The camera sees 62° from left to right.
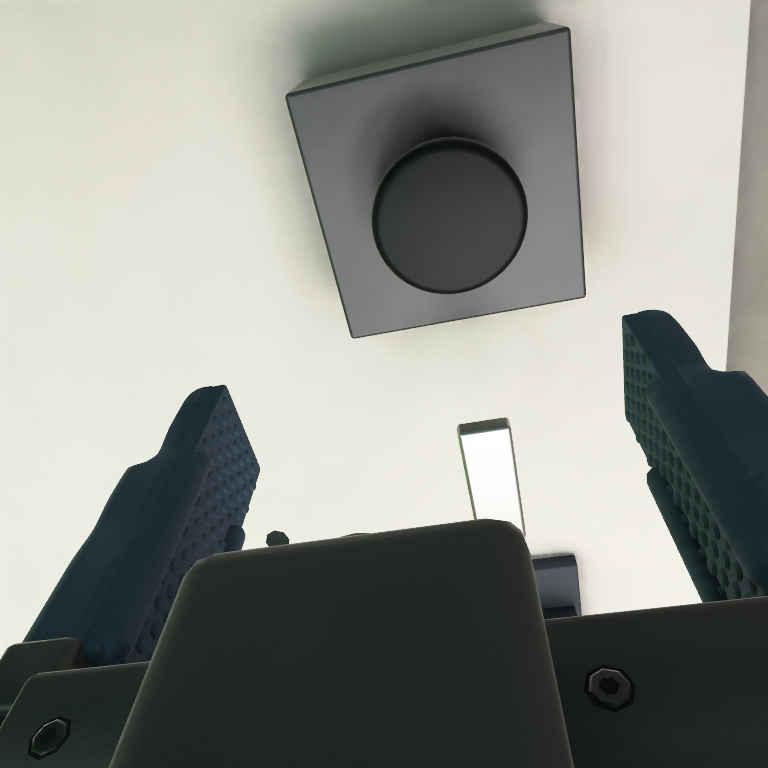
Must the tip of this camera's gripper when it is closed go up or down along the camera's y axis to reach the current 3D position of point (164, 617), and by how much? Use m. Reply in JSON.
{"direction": "down", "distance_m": 0.038}

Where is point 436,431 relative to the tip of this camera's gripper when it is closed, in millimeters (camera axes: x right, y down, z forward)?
(24, 28, 262)

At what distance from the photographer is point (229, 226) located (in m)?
0.353

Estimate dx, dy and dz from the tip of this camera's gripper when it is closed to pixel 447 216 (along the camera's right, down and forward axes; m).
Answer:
(0.016, -0.073, 0.107)

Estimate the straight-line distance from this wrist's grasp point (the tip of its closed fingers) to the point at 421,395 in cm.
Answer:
24.9

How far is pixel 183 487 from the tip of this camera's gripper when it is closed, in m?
0.062

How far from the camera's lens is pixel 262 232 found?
354 millimetres

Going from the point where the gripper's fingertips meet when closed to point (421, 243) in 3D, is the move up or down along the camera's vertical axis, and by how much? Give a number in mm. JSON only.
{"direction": "up", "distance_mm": 63}

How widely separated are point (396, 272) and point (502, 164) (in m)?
0.062

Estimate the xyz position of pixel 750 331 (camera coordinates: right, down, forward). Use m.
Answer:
(0.237, -0.034, 0.412)

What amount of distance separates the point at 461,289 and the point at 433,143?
63 mm

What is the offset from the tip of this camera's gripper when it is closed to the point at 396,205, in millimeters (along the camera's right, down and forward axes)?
(-5, -77, 105)

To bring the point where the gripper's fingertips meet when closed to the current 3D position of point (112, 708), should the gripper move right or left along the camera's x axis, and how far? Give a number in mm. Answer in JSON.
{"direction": "left", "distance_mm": 41}

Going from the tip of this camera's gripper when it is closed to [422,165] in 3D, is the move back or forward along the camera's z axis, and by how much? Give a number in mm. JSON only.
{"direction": "forward", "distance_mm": 96}

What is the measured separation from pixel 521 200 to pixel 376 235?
6.1 cm

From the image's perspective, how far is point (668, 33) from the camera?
296mm

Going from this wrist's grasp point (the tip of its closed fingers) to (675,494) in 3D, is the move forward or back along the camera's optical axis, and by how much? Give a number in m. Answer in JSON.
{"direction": "back", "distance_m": 0.037}

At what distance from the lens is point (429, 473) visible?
43.9 cm

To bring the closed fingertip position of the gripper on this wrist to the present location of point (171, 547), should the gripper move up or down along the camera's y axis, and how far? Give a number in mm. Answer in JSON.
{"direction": "down", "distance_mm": 26}

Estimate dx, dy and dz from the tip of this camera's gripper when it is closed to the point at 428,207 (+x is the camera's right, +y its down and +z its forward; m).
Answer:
(0.008, -0.076, 0.105)
